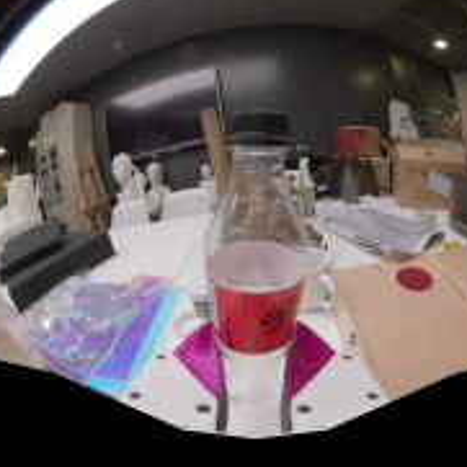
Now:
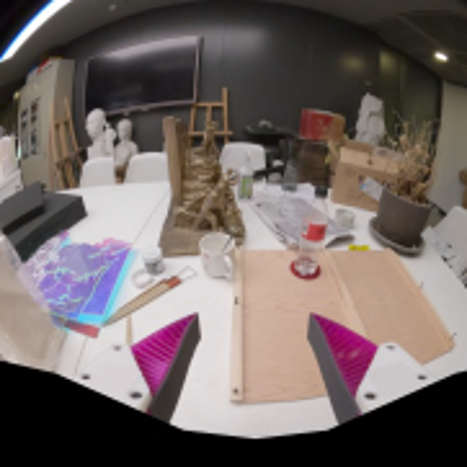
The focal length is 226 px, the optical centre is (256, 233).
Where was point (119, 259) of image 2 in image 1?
[155, 299]
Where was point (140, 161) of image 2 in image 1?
[175, 199]
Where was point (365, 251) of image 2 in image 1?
[458, 247]
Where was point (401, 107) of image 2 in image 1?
[423, 108]
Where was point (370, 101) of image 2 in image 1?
[397, 107]
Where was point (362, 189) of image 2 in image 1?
[428, 186]
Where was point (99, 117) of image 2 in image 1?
[125, 161]
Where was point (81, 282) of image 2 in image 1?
[98, 331]
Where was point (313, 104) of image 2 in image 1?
[343, 122]
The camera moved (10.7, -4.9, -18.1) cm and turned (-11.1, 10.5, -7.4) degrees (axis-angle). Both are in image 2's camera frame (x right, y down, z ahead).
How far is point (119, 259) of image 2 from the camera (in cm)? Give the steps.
Match in image 1: (155, 299)
Lens distortion: too large to triangulate
Depth by eye ~ 55.0 cm
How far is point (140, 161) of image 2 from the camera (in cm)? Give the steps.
Match in image 1: (175, 199)
Lens distortion: too large to triangulate
Depth by eye ~ 139.7 cm
